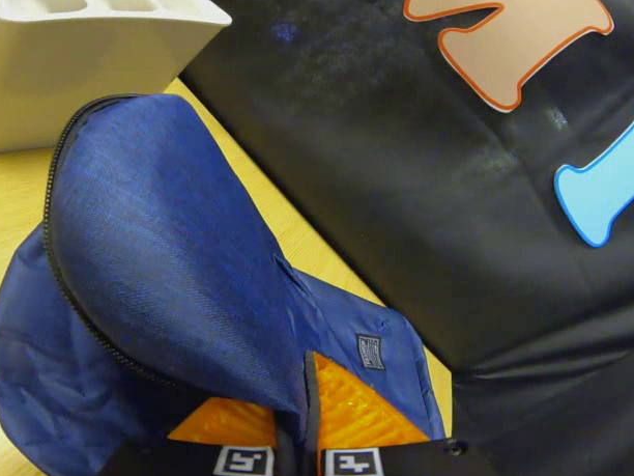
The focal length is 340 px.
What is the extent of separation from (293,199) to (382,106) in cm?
20.2

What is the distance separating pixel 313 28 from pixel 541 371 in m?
0.794

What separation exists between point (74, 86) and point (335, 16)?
1.153ft

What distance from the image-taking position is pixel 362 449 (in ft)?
0.230

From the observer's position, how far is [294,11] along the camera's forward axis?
365 mm

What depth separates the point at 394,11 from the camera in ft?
1.079

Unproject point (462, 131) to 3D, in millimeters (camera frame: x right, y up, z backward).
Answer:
(193, 155, -385)

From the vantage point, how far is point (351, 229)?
1.591 feet

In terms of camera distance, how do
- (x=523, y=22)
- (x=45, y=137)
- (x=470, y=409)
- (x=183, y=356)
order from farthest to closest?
(x=470, y=409) > (x=523, y=22) > (x=45, y=137) > (x=183, y=356)

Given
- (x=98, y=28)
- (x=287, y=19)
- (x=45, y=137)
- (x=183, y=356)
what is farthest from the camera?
(x=287, y=19)

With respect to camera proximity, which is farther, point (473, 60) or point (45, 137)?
point (473, 60)

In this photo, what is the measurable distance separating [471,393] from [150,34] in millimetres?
803

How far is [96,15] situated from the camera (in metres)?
0.124

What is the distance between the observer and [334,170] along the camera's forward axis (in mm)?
458

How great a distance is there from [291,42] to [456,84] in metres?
0.237

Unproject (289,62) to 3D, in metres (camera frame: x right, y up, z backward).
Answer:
(-0.037, 0.279, -0.408)

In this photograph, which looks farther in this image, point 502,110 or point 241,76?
point 241,76

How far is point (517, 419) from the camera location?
1.917 ft

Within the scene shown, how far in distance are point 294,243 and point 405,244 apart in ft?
0.532

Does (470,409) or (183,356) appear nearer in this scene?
(183,356)

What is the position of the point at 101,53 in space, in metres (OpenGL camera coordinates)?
(-0.149, 0.141, -0.158)

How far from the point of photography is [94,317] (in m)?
0.084

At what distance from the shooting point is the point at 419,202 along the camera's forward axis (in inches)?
17.40
